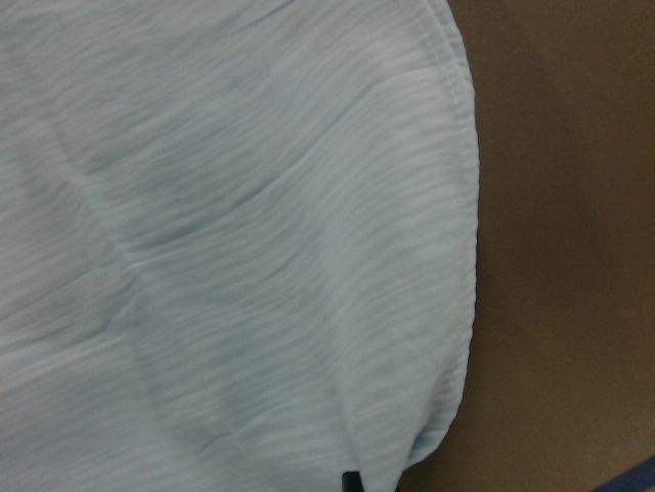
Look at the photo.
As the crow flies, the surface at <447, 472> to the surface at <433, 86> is 15.1 centimeters.
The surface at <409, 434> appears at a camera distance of 15.5 centimeters.
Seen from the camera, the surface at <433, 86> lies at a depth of 18.6 centimeters.
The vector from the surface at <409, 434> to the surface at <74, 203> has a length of 16.0 centimeters.
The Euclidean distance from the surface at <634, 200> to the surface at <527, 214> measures 4.1 centimeters.
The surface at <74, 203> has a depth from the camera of 19.7 centimeters.
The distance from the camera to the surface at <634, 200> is 18.3 centimeters.
